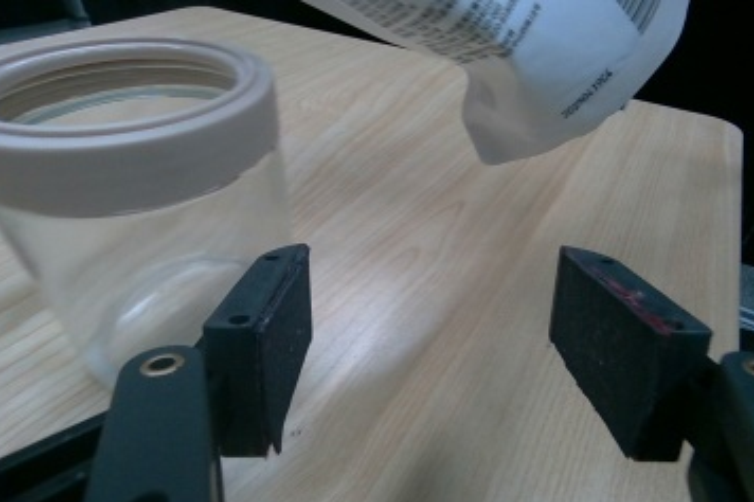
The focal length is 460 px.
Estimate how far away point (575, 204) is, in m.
0.253
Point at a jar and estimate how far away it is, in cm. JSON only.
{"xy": [117, 181], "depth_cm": 9.6}
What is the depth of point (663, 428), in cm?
7.1
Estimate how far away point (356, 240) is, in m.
0.220
